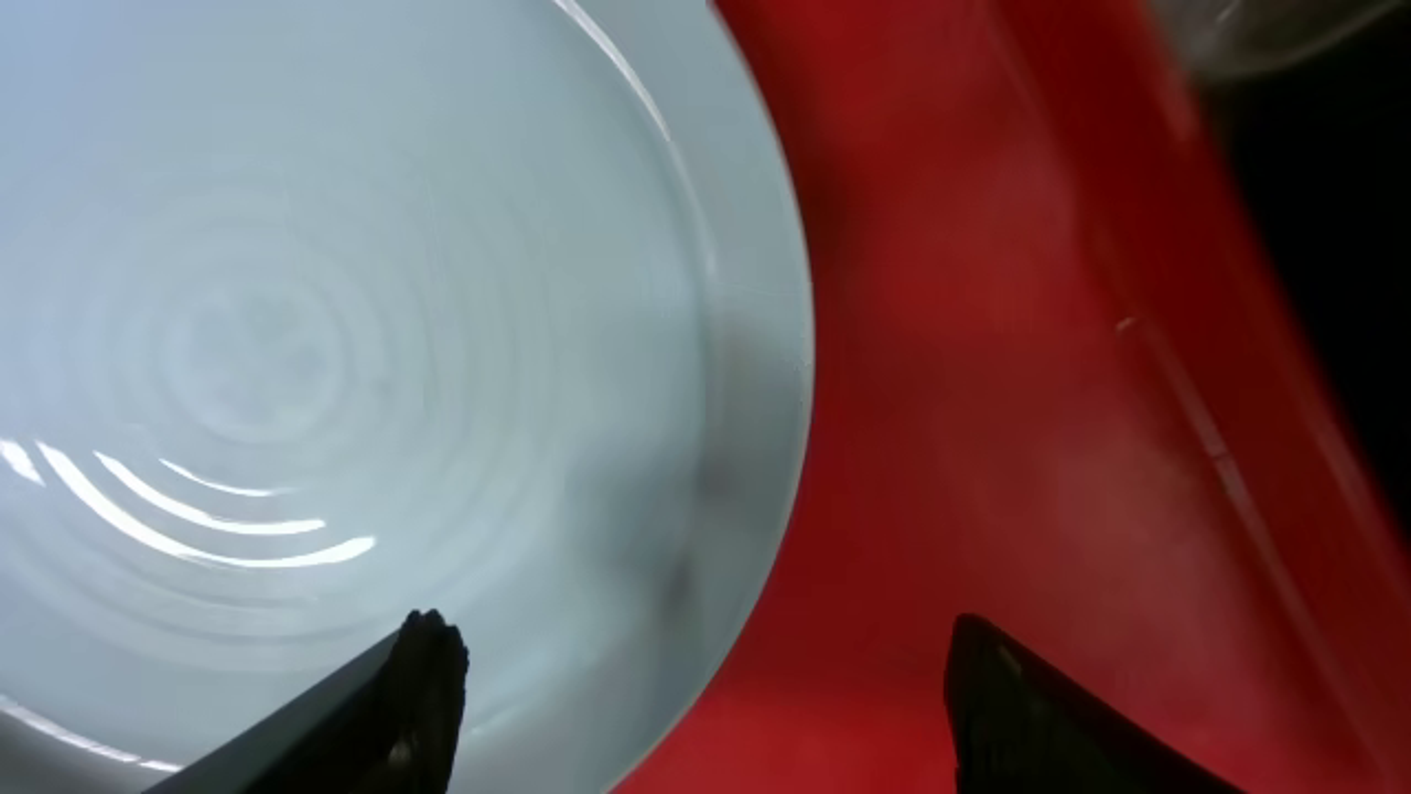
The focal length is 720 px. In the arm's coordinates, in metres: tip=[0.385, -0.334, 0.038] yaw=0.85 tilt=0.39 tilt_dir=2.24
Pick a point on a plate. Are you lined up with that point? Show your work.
Plate: at (408, 320)
Spot straight below the gripper: (690, 584)
Error right in the picture ≈ -0.050 m
Error up in the picture ≈ 0.044 m
Picture right, in the arm's axes = (cos(yaw), sin(yaw)) = (cos(0.85), sin(0.85)) = (0.660, 0.751)
Picture up, in the arm's axes = (-sin(yaw), cos(yaw)) = (-0.751, 0.660)
Move = error right × picture right + error up × picture up = -0.050 × (0.660, 0.751) + 0.044 × (-0.751, 0.660) = (-0.066, -0.009) m
New position = tip + move = (0.385, -0.334) + (-0.066, -0.009) = (0.319, -0.343) m
Distance to move = √((-0.066)² + (-0.009)²) = 0.067 m
Lined up (within 0.02 m)? 0.067 ≥ 0.02, so no
